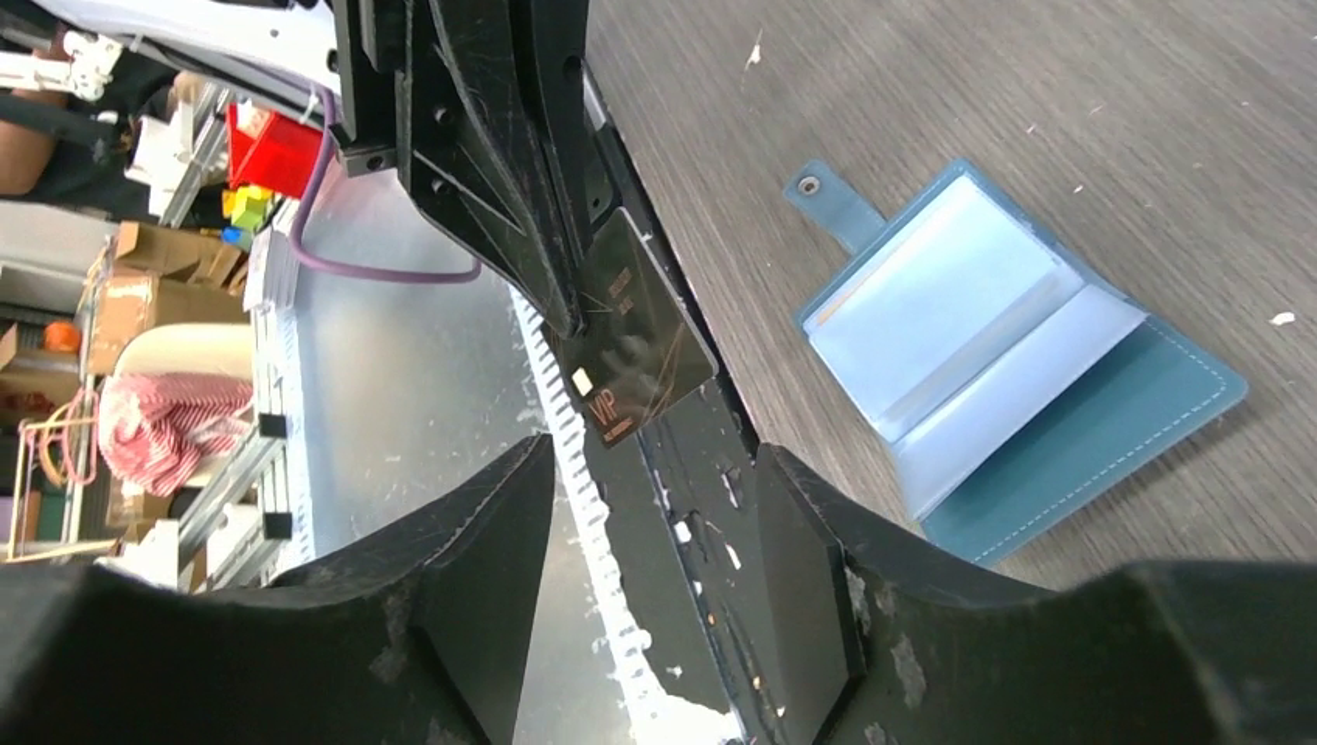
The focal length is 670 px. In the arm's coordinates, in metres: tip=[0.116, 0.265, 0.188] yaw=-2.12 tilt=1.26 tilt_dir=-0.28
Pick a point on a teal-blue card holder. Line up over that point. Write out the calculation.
Teal-blue card holder: pixel (957, 334)
Going straight down, the gripper lands at: (924, 506)
Gap right in the image ≈ 0.025 m
Gap up in the image ≈ 0.066 m
Image right, in the arm's axes = (cos(yaw), sin(yaw)) = (cos(-2.12), sin(-2.12)) = (-0.522, -0.853)
Image up, in the arm's axes = (-sin(yaw), cos(yaw)) = (0.853, -0.522)
Move = gap right * image right + gap up * image up = 0.025 * (-0.522, -0.853) + 0.066 * (0.853, -0.522) = (0.043, -0.056) m
Target = tip + move = (0.116, 0.265) + (0.043, -0.056) = (0.159, 0.209) m
Length of the move = sqrt(0.043^2 + (-0.056)^2) = 0.071 m
Lined up to begin with (within 0.02 m)? 0.071 >= 0.02, so no
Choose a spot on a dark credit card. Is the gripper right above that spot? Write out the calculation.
Dark credit card: pixel (637, 360)
Going straight down, the gripper lands at: (924, 506)
Gap right in the image ≈ -0.033 m
Gap up in the image ≈ 0.036 m
Image right, in the arm's axes = (cos(yaw), sin(yaw)) = (cos(-2.12), sin(-2.12)) = (-0.522, -0.853)
Image up, in the arm's axes = (-sin(yaw), cos(yaw)) = (0.853, -0.522)
Move = gap right * image right + gap up * image up = -0.033 * (-0.522, -0.853) + 0.036 * (0.853, -0.522) = (0.048, 0.009) m
Target = tip + move = (0.116, 0.265) + (0.048, 0.009) = (0.164, 0.274) m
Length of the move = sqrt(0.048^2 + 0.009^2) = 0.049 m
Lined up (within 0.02 m)? 0.049 >= 0.02, so no
